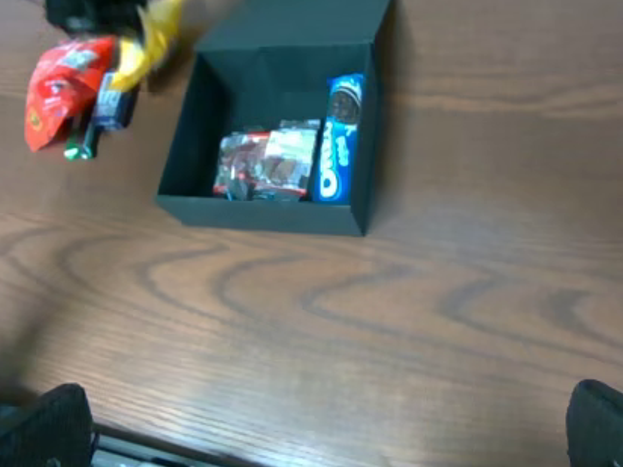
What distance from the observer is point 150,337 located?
1.699 feet

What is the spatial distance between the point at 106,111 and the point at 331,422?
0.460 metres

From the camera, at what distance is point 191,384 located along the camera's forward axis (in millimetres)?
489

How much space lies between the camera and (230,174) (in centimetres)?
53.9

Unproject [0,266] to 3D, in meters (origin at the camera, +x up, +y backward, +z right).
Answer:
(-0.041, -0.602, -0.379)

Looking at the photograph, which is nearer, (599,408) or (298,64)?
(599,408)

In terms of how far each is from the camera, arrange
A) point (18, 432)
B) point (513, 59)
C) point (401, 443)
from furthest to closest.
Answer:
point (513, 59) > point (401, 443) > point (18, 432)

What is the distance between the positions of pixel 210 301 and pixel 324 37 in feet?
0.983

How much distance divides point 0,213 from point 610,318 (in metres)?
0.699

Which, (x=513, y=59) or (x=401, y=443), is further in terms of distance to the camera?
(x=513, y=59)

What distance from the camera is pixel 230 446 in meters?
0.458

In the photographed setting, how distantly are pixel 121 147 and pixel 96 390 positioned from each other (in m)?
0.295

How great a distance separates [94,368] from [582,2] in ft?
2.178

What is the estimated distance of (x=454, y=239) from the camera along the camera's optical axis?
475mm

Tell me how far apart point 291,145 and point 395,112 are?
122 millimetres

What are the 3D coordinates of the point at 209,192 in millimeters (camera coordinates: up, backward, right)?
(47, -565, -117)

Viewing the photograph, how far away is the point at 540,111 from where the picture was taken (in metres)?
0.501

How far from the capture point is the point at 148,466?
45.0 centimetres

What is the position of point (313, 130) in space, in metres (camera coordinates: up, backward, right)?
(0.110, -0.530, 0.002)

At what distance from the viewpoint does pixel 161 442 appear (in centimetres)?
47.5

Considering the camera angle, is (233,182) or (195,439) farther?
(233,182)

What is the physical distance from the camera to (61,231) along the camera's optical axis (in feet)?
1.963

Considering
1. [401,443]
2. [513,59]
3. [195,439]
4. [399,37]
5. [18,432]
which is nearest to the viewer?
[18,432]
